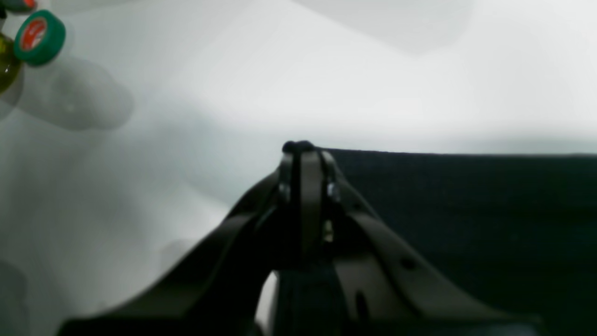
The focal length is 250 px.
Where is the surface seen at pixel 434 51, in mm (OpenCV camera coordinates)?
(113, -103, 218)

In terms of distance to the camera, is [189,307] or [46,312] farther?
[46,312]

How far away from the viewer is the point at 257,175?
21.1 cm

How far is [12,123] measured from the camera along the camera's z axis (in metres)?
0.244

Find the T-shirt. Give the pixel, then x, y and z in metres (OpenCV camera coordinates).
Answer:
(467, 210), at (0.117, 0.028, 0.180)

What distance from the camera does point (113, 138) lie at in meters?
0.230

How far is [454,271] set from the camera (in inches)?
6.82

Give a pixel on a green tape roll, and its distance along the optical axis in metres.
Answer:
(39, 38), 0.257 metres

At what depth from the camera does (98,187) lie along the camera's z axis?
21.9 cm

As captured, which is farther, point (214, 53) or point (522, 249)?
point (214, 53)

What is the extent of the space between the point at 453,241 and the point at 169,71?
0.923 ft

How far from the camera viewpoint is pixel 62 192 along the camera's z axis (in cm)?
22.1

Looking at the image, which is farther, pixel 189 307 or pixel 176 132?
pixel 176 132

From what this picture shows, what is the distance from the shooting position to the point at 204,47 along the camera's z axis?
0.793ft

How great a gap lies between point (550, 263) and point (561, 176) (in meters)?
0.064

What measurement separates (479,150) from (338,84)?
125 mm

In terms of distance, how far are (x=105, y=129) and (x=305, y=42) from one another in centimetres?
20.1

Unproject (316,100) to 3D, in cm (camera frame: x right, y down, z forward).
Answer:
(1.1, -6.1, 22.0)

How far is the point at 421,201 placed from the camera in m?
0.184
